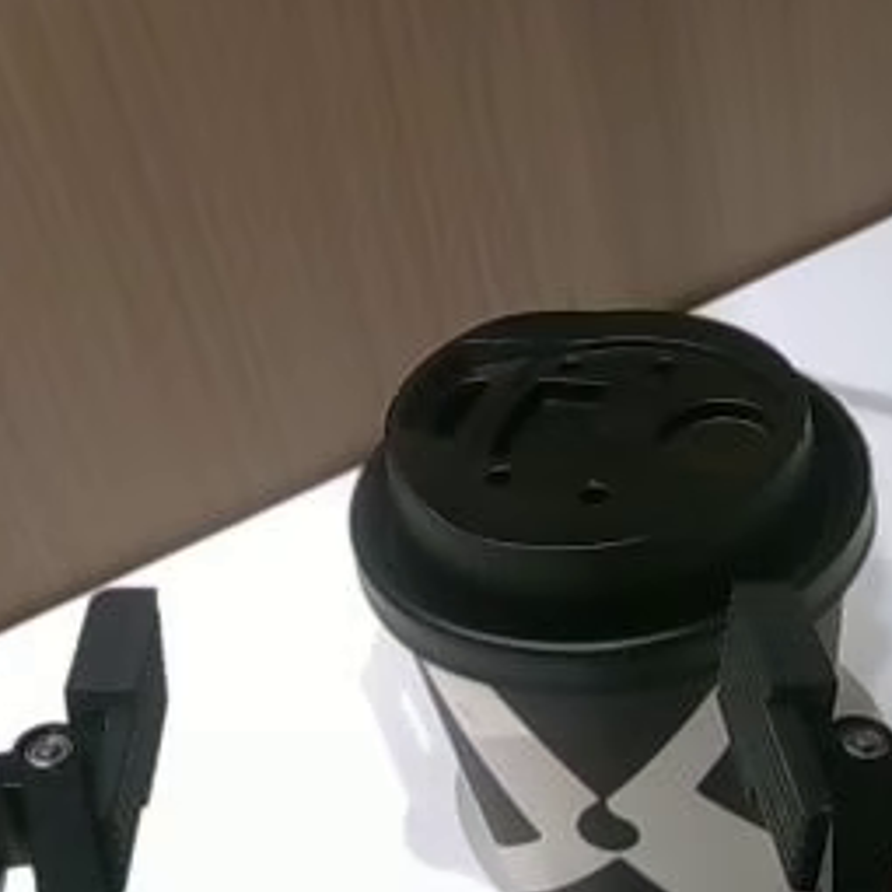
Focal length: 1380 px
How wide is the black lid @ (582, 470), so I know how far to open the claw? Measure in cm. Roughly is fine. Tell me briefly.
About 8 cm.

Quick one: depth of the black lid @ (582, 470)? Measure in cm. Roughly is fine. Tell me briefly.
Approximately 21 cm.

